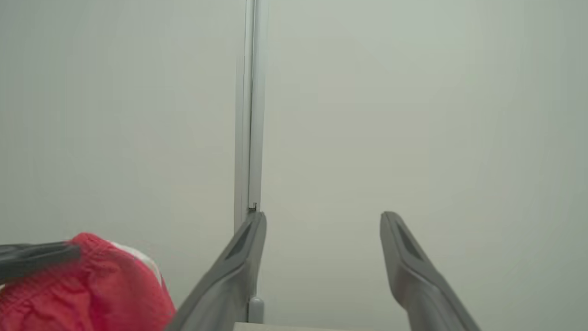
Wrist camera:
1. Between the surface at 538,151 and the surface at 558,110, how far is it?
Approximately 11.1 centimetres.
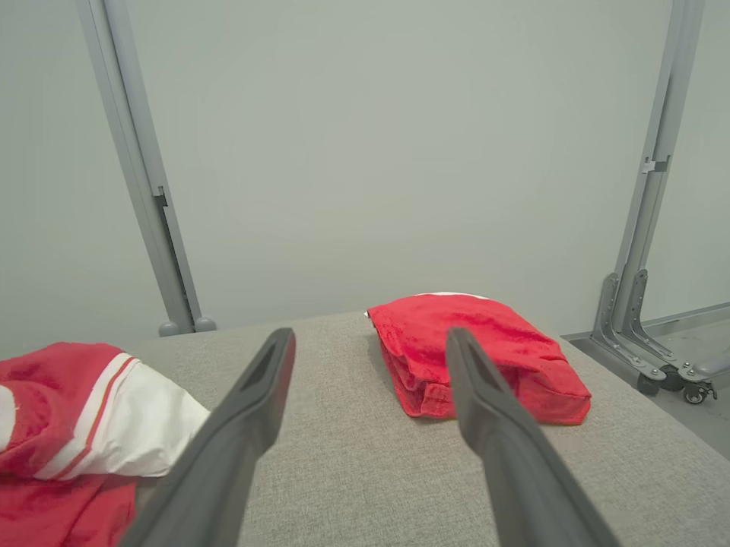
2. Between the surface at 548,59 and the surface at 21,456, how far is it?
Approximately 91.7 centimetres.
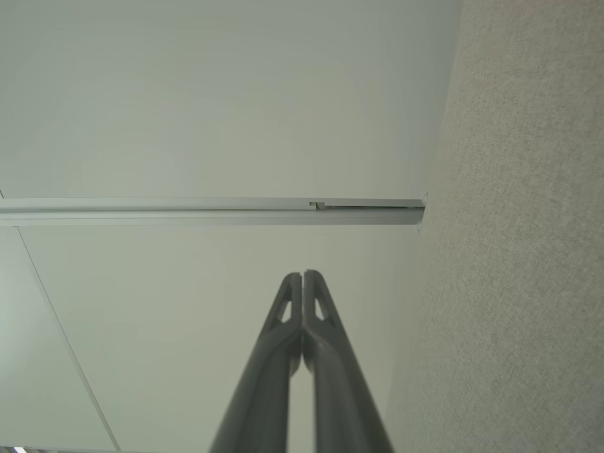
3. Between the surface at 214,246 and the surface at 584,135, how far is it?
Approximately 73.0 centimetres.
